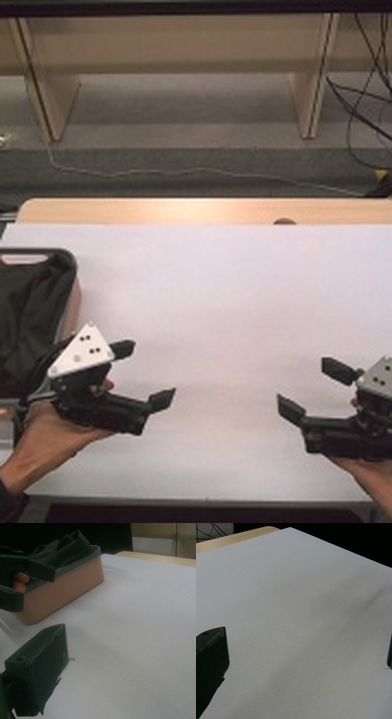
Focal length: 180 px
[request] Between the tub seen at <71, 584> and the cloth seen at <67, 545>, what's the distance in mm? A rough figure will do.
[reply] I'd say 88 millimeters.
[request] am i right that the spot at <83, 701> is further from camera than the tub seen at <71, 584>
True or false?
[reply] false
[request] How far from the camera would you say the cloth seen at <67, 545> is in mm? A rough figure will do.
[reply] Roughly 405 millimeters from the viewpoint.
